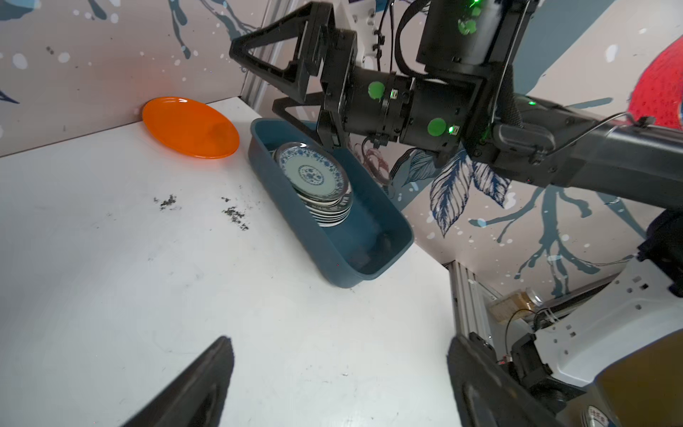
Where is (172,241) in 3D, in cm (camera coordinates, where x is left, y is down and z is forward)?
(21.9, 4.0, 31.3)

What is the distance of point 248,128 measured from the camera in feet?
1.793

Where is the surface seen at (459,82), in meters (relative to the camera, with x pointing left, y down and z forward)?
(-0.097, -0.096, 0.195)

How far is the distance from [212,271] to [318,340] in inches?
6.71

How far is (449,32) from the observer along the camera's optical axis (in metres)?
0.175

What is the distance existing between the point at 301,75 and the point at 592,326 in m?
0.459

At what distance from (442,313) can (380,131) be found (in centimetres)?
45.8

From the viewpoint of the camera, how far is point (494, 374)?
7.1cm

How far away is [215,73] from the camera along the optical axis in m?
0.513

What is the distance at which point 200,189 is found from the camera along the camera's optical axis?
38.4 centimetres

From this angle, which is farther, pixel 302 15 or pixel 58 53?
pixel 58 53

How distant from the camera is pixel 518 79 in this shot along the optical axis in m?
0.456

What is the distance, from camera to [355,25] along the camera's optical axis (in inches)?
9.27

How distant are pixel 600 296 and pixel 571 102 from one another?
0.333 m

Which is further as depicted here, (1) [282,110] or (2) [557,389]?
(2) [557,389]

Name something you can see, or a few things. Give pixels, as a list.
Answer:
- plastic bin [369, 273]

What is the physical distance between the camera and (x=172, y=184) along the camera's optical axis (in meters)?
0.361
